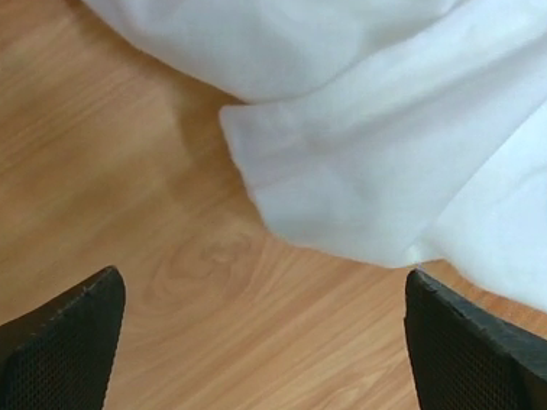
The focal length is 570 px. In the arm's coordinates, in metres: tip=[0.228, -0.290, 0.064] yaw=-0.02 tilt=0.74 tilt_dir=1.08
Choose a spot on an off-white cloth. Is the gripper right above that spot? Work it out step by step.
Off-white cloth: at (469, 58)
Going straight down, the gripper lands at: (203, 241)
Gap right in the image ≈ 0.056 m
Gap up in the image ≈ 0.061 m
Image right, in the arm's axes = (cos(yaw), sin(yaw)) = (cos(-0.02), sin(-0.02)) = (1.000, -0.020)
Image up, in the arm's axes = (-sin(yaw), cos(yaw)) = (0.020, 1.000)
Move = gap right * image right + gap up * image up = 0.056 * (1.000, -0.020) + 0.061 * (0.020, 1.000) = (0.057, 0.060) m
New position = tip + move = (0.228, -0.290) + (0.057, 0.060) = (0.285, -0.230) m
Distance to move = sqrt(0.057^2 + 0.060^2) = 0.083 m
Lined up (within 0.02 m)? 0.083 >= 0.02, so no
